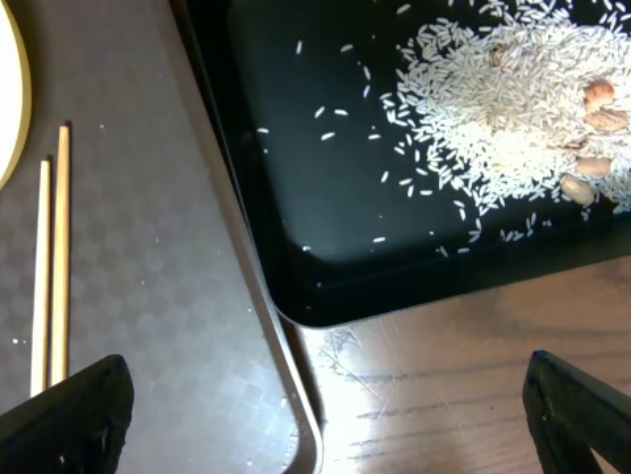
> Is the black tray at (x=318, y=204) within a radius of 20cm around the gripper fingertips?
Yes.
